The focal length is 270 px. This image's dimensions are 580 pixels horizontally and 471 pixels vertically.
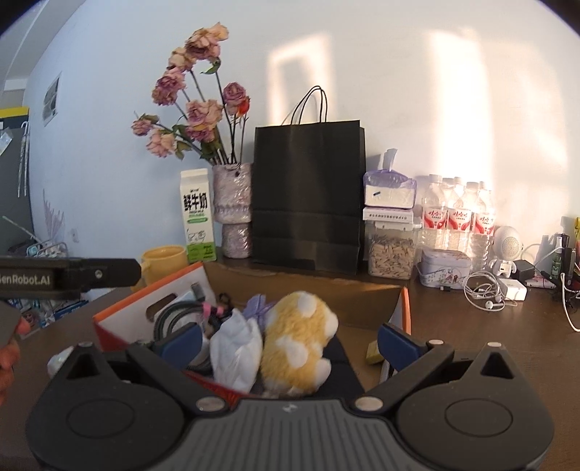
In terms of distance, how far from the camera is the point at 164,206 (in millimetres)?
891

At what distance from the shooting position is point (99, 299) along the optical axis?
0.46m

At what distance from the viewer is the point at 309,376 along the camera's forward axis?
206mm

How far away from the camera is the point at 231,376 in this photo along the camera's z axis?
0.22 m

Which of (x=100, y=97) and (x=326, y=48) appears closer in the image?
(x=326, y=48)

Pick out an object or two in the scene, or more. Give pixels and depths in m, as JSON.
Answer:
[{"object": "yellow-and-white plush toy", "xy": [297, 344], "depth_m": 0.214}, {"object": "pouch", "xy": [235, 351], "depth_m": 0.230}]

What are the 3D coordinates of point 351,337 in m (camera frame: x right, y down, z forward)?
(0.083, 0.105, 0.354)

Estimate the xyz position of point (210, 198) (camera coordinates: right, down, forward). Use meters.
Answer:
(-0.204, -0.160, 0.651)

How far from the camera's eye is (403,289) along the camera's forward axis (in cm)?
32.7

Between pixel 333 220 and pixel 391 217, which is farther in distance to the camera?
pixel 333 220

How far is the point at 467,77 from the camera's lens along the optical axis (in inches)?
17.09

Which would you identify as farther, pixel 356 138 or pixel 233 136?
pixel 233 136

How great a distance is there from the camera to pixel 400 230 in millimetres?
511

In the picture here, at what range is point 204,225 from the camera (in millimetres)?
647

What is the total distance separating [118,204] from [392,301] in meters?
1.16

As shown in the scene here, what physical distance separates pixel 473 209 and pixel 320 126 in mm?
398

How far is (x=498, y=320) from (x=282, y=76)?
0.76 metres
